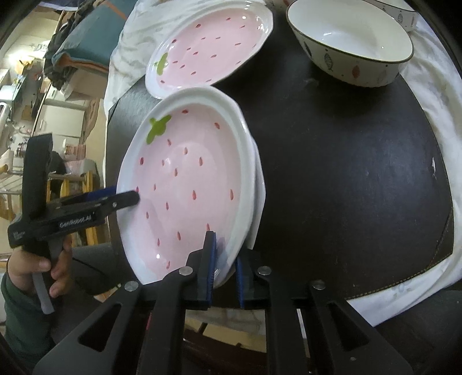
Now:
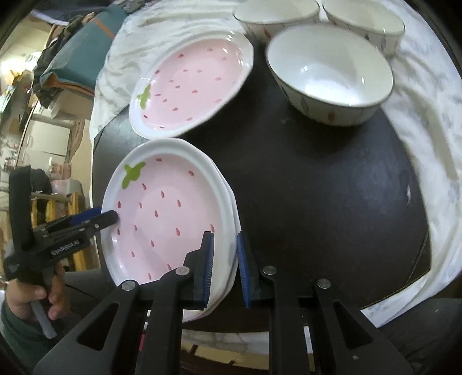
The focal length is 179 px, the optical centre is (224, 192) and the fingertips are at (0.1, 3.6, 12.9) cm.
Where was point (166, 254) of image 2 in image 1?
[178, 220]
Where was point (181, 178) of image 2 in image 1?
[206, 132]
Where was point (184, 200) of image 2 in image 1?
[206, 158]
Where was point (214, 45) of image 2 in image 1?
[231, 14]
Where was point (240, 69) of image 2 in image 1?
[259, 34]
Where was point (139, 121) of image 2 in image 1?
[156, 85]
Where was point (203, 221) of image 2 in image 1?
[223, 185]
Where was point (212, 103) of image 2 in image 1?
[231, 65]
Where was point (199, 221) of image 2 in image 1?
[219, 184]
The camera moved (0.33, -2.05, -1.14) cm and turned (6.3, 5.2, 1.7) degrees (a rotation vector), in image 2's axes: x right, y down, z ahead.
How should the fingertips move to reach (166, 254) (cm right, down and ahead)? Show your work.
In image 1: (178, 220)
Lens distortion: too large to triangulate
Estimated depth ≈ 18.1 cm
Right of the camera ≈ -6.4 cm
Down from the camera ≈ 6.9 cm
From the fingertips = (right, down, depth) - fingertips = (-6.4, 6.9, 18.1) - (0.1, 3.6, 12.9) = (-6.5, 3.3, 5.2) cm
Between the fingers? no
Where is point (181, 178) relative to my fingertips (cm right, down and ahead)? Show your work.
In image 1: (206, 132)
Lens distortion: too large to triangulate
Estimated depth ≈ 17.9 cm
Right of the camera = (x - centre x) * depth / focal length = (181 - 224) * 17.9 / 179 = -4.3 cm
Down from the camera = (y - centre y) * depth / focal length = (178 - 192) * 17.9 / 179 = -1.4 cm
From the fingertips = (right, down, depth) - fingertips = (-4.3, -1.4, 17.9) - (0.1, 3.6, 12.9) = (-4.4, -5.0, 5.0) cm
Between the fingers? no
